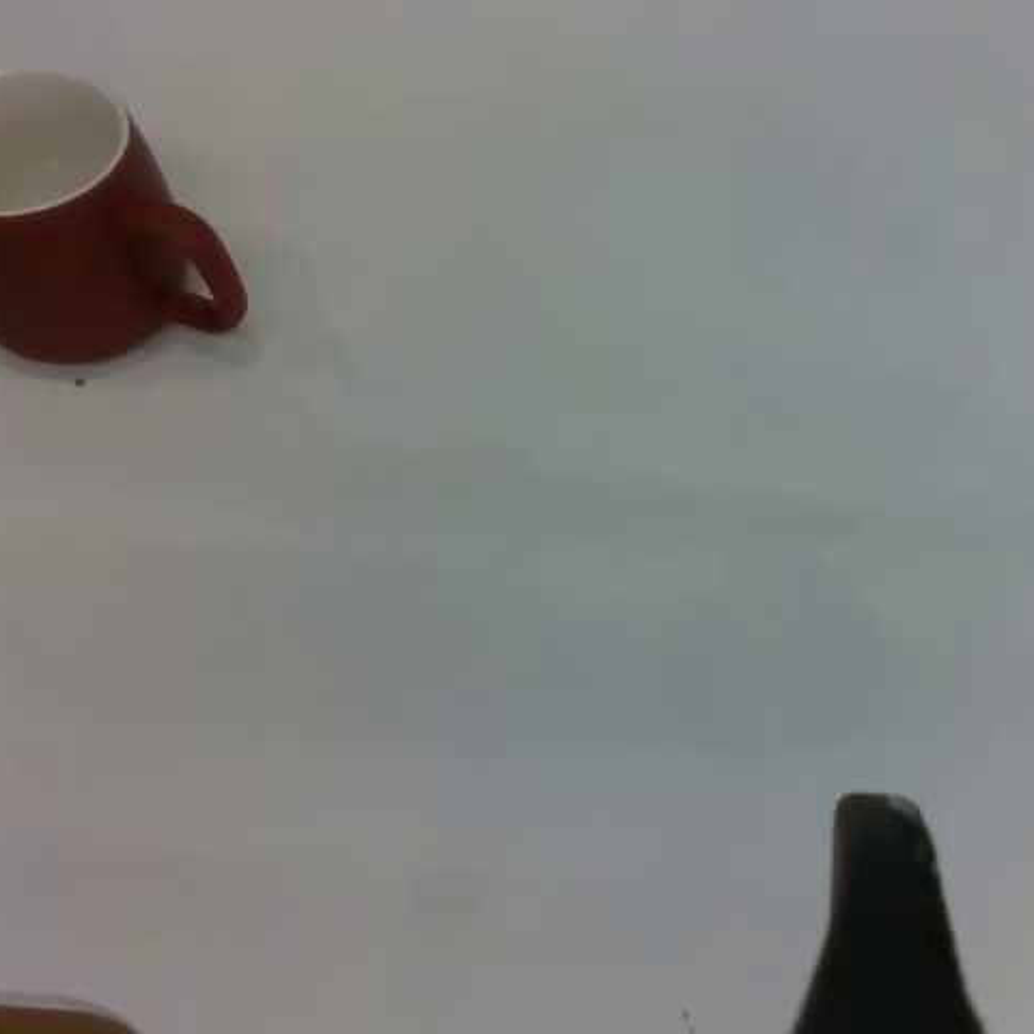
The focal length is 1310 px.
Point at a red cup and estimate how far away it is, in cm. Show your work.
Location: (91, 242)
Edges: (117, 100), (117, 354)
Apparent size = 354 − 100 = 254 px
Actual size ≈ 10.3 cm
Depth = focal length × actual size / apparent size = 1310 × 10.3 / 254 = 53.1 cm
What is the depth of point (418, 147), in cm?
62.9
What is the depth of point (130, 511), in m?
0.522
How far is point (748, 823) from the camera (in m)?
0.481
